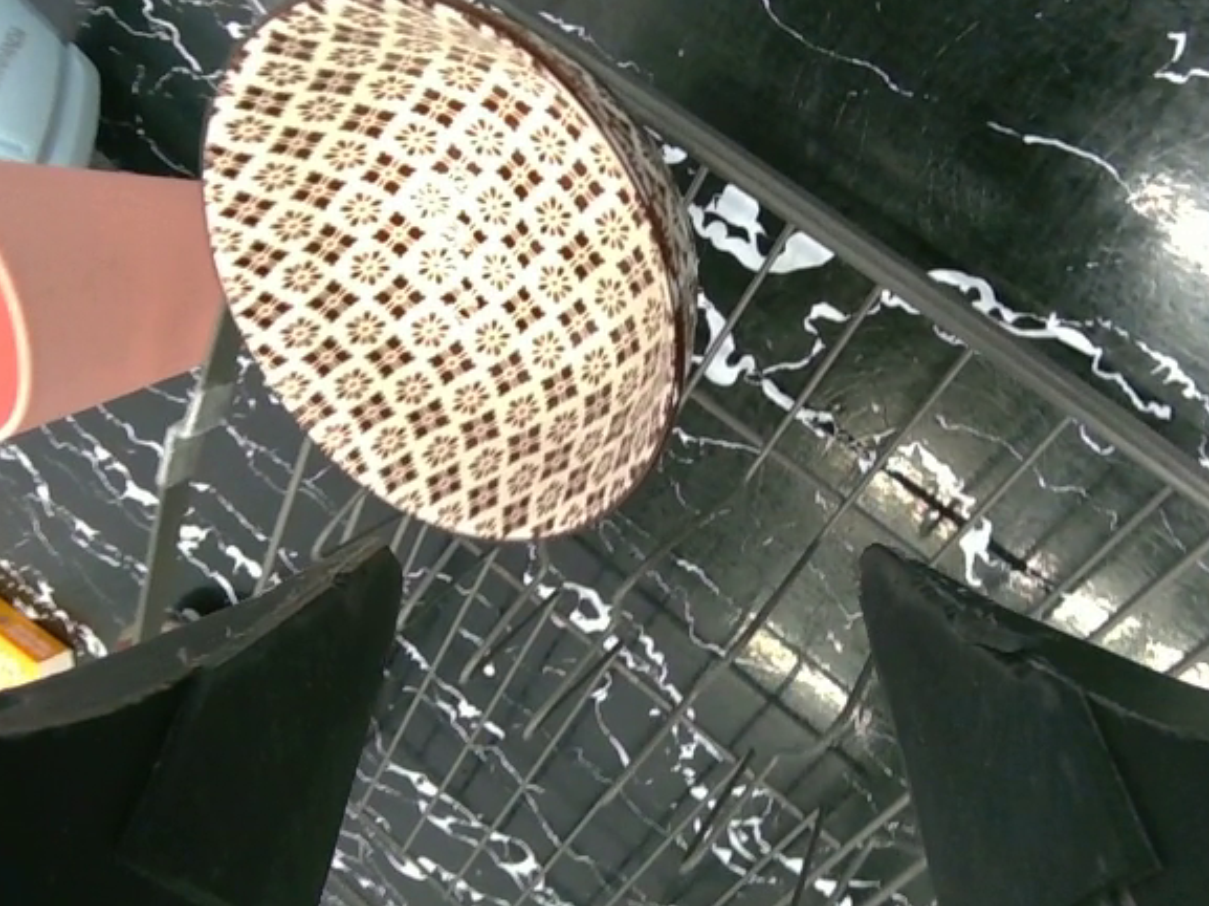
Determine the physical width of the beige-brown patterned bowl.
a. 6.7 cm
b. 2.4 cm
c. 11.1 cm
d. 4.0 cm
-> c.
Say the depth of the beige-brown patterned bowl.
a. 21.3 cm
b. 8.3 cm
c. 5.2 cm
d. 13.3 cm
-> a.
